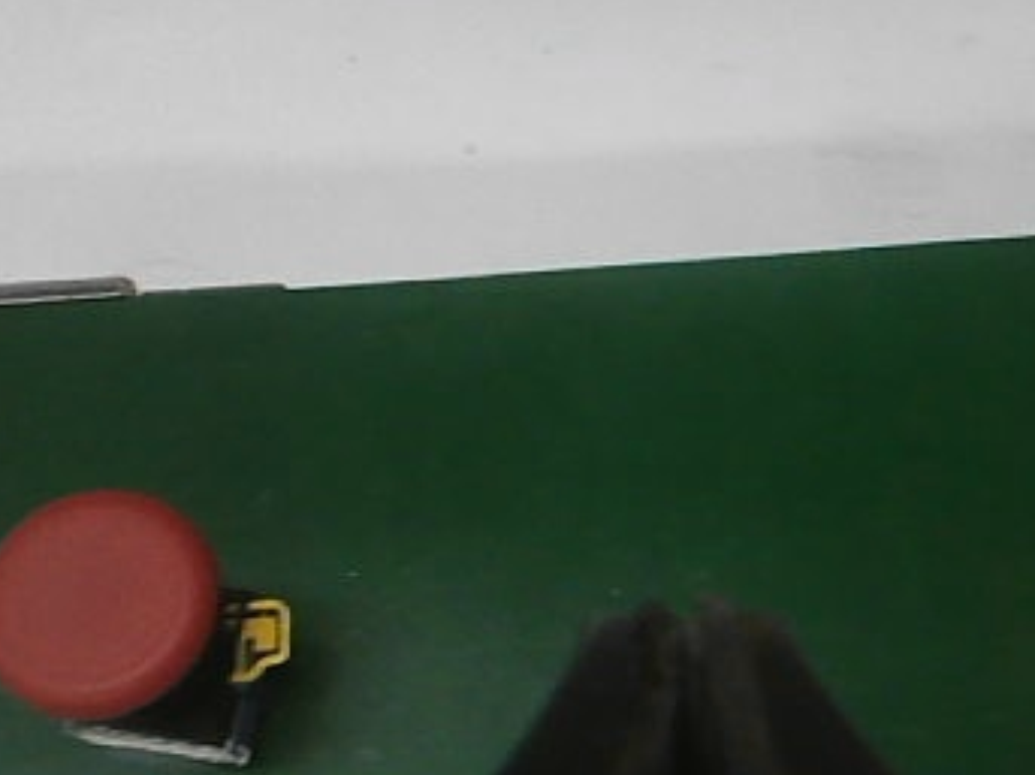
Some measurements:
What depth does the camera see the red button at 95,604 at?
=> 26.6 cm.
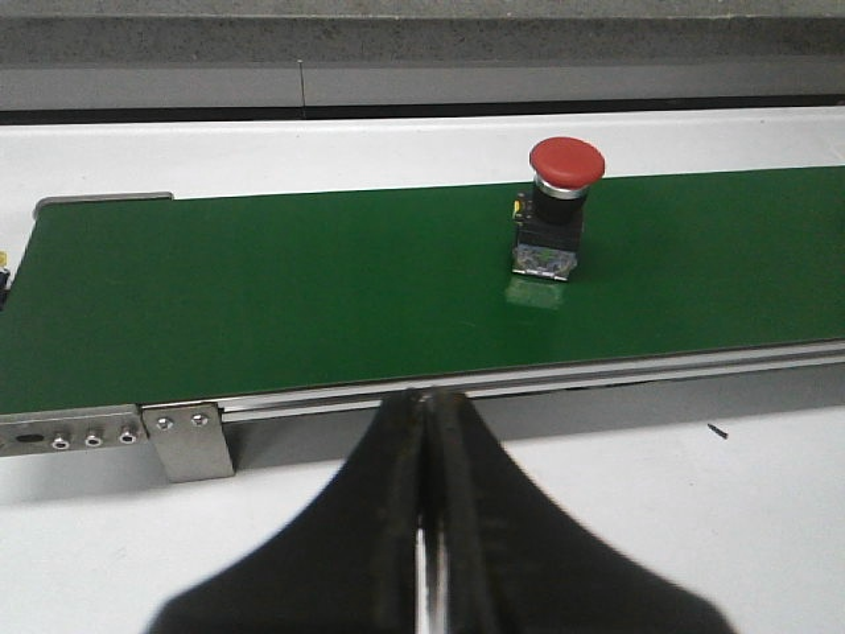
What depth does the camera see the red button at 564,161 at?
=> 33.2 cm.
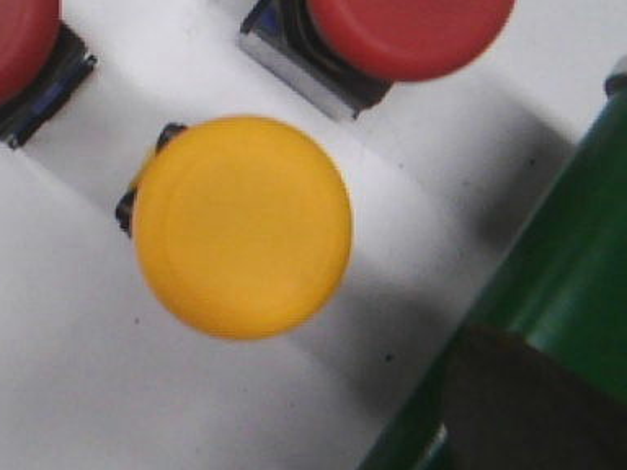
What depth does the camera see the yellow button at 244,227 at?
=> 14.0 cm.
